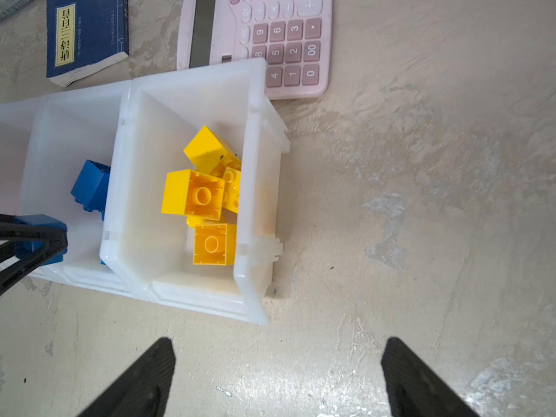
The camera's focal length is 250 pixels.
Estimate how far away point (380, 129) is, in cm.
21.9
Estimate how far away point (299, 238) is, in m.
0.231
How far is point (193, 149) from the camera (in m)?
0.239
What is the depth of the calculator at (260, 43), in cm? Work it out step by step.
True size ≈ 14.7 cm
Opposite edges: (178, 43), (330, 43)
Size in pixels = 330 - 178 = 152 px
Distance from the camera = focal length × true size / size in pixels = 250 × 14.7 / 152 = 24.2 cm
